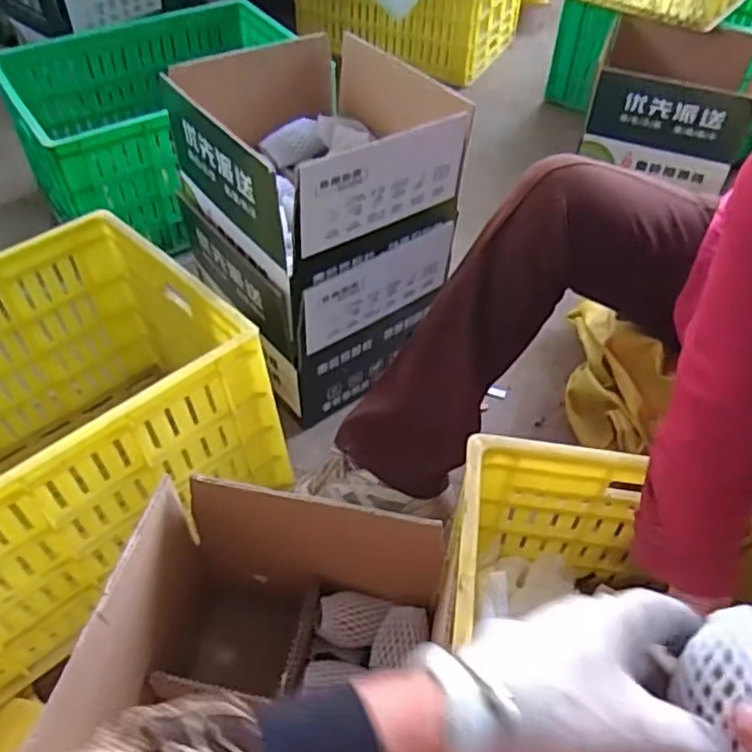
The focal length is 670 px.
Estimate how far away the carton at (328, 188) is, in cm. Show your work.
Endpoints: (170, 123), (471, 123)
Real size ≈ 37.2 cm
Size in the image = 471 - 170 = 301 px
Depth = focal length * real size / size in the image = 670 * 37.2 / 301 = 82.8 cm
